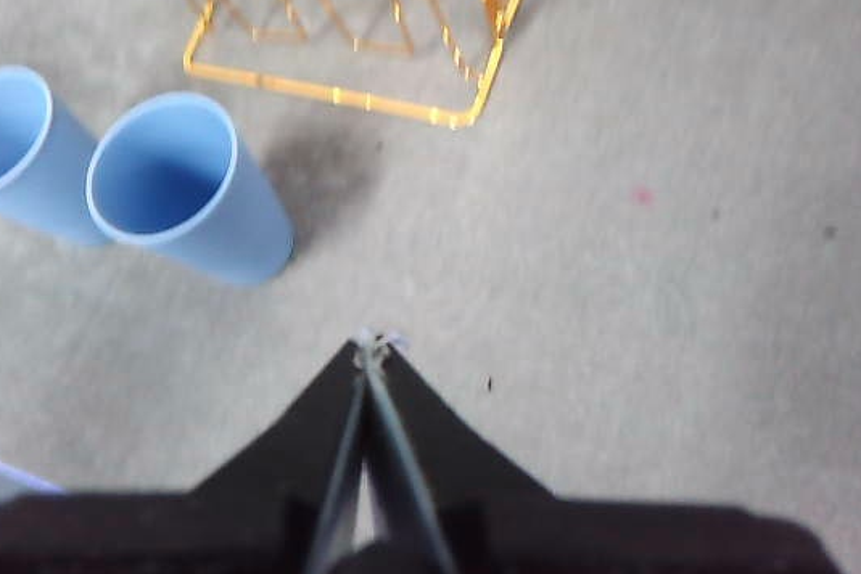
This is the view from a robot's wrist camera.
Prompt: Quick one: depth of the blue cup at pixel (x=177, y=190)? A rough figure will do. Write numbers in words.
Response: forty-three centimetres

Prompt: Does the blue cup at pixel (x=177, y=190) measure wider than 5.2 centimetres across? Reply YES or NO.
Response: YES

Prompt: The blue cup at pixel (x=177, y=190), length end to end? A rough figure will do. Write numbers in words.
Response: eleven centimetres

